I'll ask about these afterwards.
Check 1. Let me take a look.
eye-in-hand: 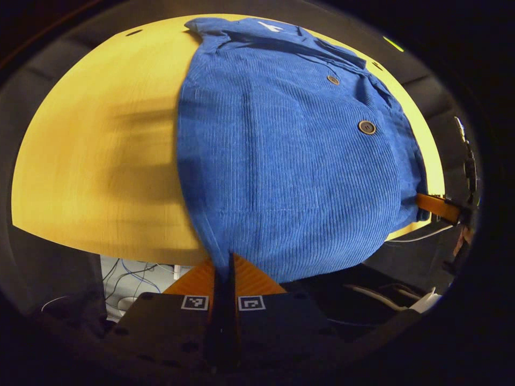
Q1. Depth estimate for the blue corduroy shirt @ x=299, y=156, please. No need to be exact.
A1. Looks like 15 cm.

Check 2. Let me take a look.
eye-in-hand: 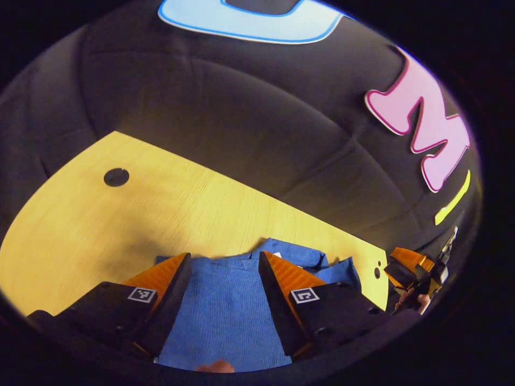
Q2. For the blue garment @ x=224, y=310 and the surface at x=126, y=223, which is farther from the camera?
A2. Looks like the surface at x=126, y=223.

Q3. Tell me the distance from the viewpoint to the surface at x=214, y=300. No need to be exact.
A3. I'd say 20 cm.

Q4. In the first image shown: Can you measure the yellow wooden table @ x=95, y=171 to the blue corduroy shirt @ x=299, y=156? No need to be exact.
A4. Looks like 21 cm.

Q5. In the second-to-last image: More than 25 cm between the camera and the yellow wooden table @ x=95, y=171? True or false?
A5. False.

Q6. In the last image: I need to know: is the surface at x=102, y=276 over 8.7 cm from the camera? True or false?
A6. True.

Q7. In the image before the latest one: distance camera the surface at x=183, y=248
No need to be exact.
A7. 13 cm from the camera.

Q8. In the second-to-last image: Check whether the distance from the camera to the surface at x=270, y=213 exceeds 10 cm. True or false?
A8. True.

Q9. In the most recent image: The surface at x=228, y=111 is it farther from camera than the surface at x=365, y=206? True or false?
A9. False.

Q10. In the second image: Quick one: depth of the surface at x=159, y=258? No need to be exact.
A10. The surface at x=159, y=258 sits about 22 cm away.

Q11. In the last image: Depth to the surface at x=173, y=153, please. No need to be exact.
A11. Its depth is about 40 cm.

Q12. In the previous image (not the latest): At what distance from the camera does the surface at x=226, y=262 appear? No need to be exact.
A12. 12 cm or so.

